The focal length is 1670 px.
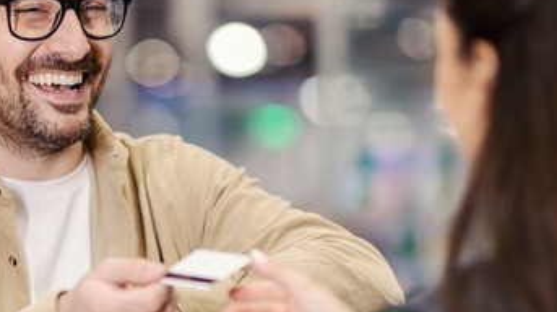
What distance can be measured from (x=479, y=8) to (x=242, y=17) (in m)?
10.7

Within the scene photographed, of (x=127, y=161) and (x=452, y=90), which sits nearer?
(x=452, y=90)

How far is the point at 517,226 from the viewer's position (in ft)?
4.34

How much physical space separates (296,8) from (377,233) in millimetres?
2516

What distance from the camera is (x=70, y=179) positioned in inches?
92.1

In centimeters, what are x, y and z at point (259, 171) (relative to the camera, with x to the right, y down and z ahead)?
(-13, 10, 1118)

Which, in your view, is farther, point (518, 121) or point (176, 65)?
point (176, 65)

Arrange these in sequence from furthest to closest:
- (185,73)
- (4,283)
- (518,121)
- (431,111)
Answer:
(185,73) → (431,111) → (4,283) → (518,121)

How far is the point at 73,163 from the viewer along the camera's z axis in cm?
236

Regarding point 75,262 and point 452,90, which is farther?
point 75,262

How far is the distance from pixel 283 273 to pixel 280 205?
2.65 feet

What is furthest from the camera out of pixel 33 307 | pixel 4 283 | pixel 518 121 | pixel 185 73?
pixel 185 73

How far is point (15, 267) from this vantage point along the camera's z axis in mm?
2192

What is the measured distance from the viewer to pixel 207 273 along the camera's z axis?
1.60 metres

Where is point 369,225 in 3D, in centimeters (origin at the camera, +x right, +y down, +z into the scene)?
(53, 40, 976)

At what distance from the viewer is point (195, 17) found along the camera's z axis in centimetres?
1290

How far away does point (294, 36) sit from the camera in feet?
38.0

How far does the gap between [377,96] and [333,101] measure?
31 cm

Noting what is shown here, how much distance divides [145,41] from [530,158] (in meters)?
12.3

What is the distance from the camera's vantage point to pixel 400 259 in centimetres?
955

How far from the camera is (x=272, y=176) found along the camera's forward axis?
437 inches

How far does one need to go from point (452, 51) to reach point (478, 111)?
0.06 meters

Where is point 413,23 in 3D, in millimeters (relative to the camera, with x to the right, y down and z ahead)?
(791, -779, 9911)
